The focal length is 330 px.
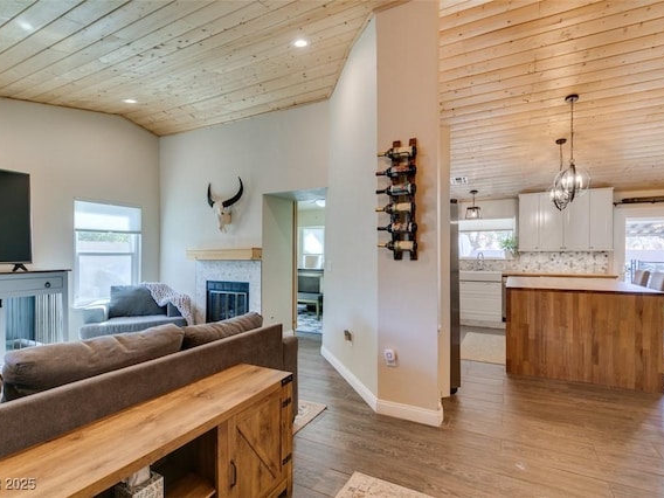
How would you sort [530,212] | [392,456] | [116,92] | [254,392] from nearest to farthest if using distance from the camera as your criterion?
[254,392] < [392,456] < [116,92] < [530,212]

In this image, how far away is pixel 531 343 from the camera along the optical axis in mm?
3411

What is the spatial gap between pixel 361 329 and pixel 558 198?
290cm

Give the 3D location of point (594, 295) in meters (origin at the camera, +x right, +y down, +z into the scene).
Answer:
(2.63, 0.46, 3.19)

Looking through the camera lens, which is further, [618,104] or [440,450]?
[618,104]

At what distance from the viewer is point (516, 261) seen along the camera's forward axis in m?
6.20

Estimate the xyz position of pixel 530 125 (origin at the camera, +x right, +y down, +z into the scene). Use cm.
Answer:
(238, -148, 386)

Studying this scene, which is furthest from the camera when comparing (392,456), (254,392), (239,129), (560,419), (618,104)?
(239,129)

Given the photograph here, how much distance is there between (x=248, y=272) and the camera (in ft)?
15.2

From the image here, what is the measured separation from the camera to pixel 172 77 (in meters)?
3.67

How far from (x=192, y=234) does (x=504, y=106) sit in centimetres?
455

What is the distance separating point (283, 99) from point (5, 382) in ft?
12.4

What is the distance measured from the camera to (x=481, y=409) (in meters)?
2.63

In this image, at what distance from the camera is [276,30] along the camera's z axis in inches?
111

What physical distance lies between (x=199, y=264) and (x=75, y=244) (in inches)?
59.7

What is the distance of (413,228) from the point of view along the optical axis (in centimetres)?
244

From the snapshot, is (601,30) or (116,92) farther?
(116,92)

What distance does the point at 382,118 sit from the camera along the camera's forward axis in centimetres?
263

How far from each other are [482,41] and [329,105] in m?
1.79

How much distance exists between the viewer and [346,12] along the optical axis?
2.63 m

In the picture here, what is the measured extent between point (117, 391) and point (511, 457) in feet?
7.18

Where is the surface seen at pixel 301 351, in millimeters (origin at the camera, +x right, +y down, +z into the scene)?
(-390, 1315, 4252)

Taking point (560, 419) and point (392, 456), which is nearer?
point (392, 456)
